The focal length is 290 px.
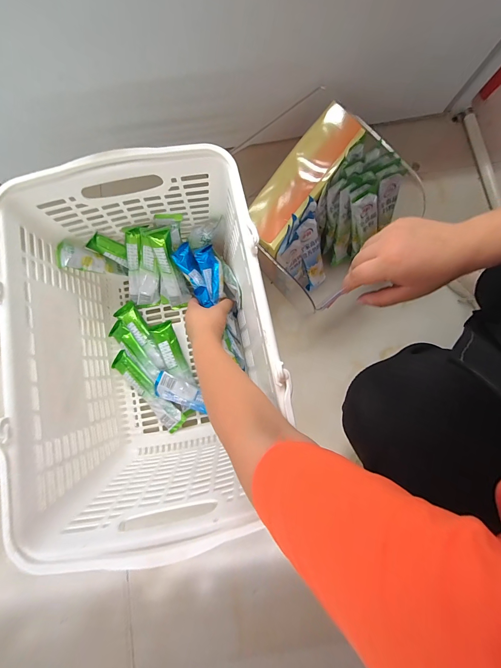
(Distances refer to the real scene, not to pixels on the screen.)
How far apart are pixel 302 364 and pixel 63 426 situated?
385 mm

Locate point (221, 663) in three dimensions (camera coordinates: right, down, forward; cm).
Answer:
(-4.8, 50.8, 49.6)

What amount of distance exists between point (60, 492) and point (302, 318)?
0.45m

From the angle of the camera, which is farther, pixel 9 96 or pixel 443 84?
pixel 443 84

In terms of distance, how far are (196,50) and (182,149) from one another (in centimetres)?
19.0

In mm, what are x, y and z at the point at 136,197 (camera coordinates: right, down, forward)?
(-166, -197, 399)

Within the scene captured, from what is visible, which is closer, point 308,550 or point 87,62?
point 308,550

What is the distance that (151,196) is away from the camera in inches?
15.84

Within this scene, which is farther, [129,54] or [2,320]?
[129,54]

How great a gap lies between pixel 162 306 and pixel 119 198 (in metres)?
0.21

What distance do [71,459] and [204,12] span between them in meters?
0.61

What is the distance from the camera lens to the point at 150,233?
17.04 inches

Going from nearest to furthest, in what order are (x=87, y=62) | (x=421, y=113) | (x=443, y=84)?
(x=87, y=62)
(x=443, y=84)
(x=421, y=113)

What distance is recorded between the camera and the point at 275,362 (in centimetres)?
32.5

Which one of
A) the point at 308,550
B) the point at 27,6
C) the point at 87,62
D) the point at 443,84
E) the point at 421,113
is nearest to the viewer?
the point at 308,550

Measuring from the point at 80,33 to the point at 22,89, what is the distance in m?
0.13

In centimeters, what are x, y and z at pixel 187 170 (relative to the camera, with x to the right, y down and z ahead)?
(-8.4, -21.8, 36.9)

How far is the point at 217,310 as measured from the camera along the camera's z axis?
0.46 meters

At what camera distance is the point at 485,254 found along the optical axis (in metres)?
0.27

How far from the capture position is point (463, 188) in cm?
58.5

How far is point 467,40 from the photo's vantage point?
1.567ft

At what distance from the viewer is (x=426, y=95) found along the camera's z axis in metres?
0.58

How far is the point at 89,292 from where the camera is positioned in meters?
0.49
